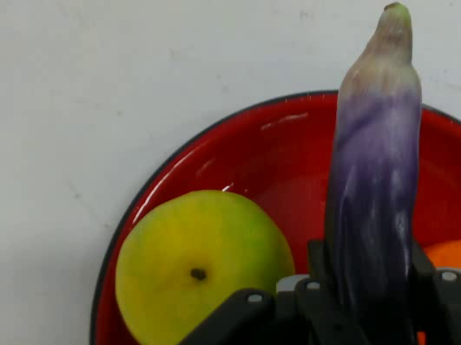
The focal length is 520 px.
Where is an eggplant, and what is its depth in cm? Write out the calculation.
Location: (373, 180)
Edge pixels: (330, 173), (418, 175)
Apparent span = √((418 − 330)² + (175 − 173)²) = 88 px
Real span ≈ 2.6 cm
Distance = focal length × real span / apparent span = 520 × 2.6 / 88 = 15.4 cm
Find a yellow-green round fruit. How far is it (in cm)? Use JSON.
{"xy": [205, 245], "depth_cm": 21.5}
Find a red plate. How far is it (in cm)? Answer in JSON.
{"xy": [266, 154], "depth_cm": 27.9}
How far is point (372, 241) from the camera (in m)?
0.153
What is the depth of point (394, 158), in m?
0.151
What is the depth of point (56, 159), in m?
0.287
